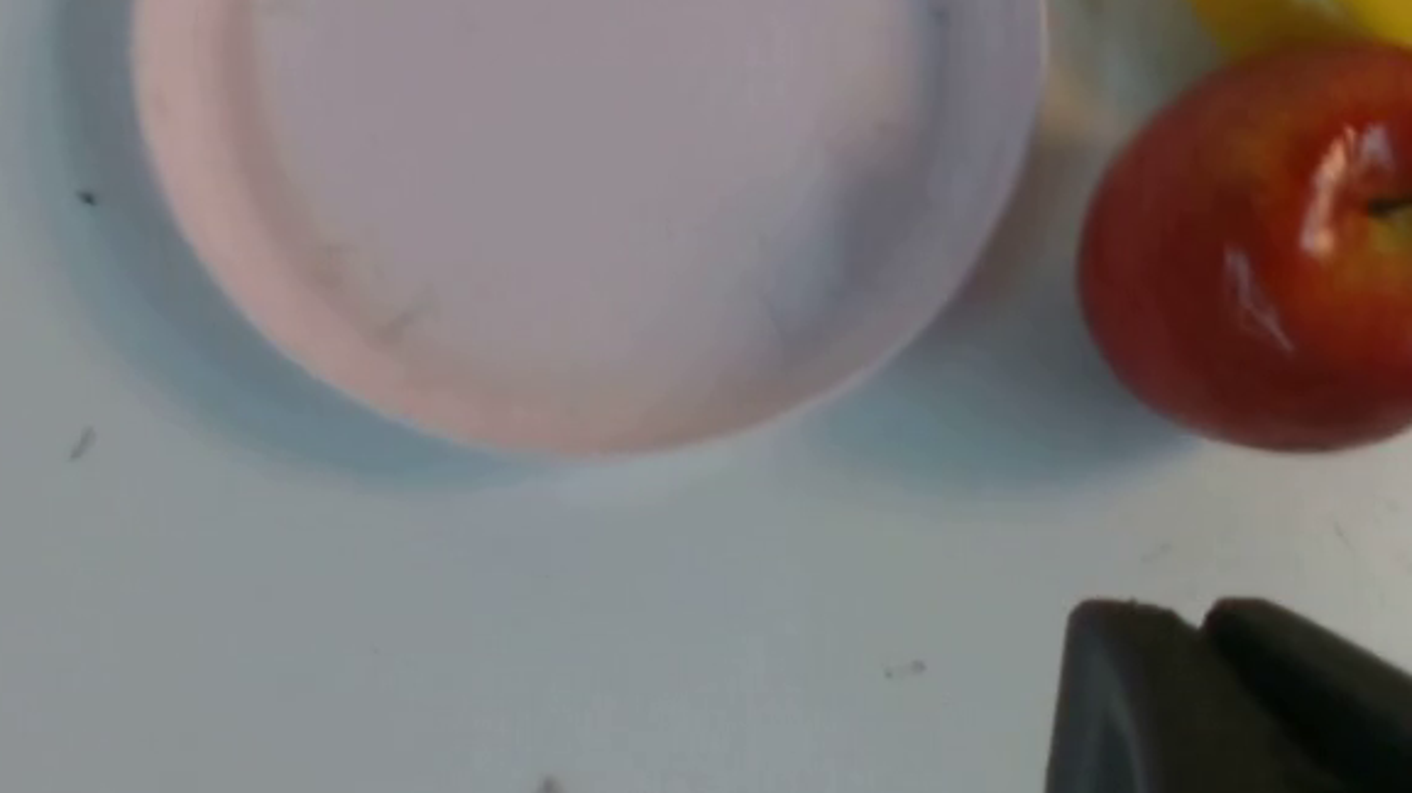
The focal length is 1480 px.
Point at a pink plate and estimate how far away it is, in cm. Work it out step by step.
Pixel: (583, 113)
Opposite edges: (140, 123), (1031, 123)
Apparent size = 1031 − 140 = 891 px
Actual size ≈ 18.6 cm
Distance from the camera = focal length × actual size ÷ apparent size = 1480 × 18.6 ÷ 891 = 30.9 cm
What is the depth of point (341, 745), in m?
0.29
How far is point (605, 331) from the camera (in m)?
0.31
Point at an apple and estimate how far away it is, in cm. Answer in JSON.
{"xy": [1251, 260], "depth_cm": 25.6}
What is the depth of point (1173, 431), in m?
0.32
